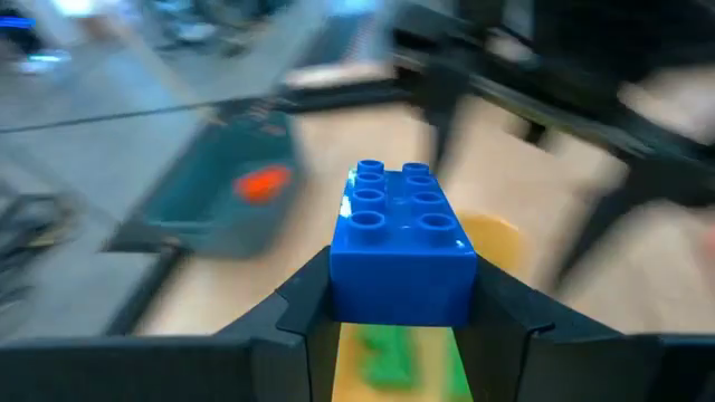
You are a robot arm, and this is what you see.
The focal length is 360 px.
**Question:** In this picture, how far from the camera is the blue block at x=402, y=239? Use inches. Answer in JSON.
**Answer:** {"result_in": 3.5}

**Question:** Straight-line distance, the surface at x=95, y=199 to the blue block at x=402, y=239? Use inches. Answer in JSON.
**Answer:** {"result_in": 109.8}

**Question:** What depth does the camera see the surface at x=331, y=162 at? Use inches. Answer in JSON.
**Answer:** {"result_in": 20.9}

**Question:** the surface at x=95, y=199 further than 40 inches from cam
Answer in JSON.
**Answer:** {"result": true}

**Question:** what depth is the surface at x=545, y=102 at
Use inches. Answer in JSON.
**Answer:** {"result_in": 6.6}

